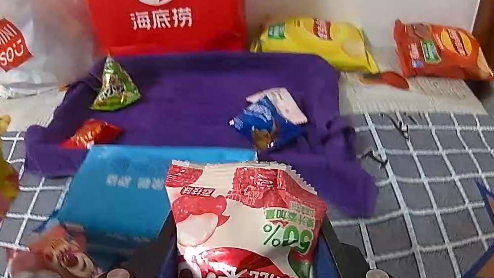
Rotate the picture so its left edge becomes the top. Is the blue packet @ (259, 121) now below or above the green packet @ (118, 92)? Below
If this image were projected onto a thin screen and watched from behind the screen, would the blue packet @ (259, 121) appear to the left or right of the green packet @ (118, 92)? Left
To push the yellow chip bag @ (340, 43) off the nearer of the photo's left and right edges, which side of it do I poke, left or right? Left
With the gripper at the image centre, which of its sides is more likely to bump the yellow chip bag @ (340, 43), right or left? Right
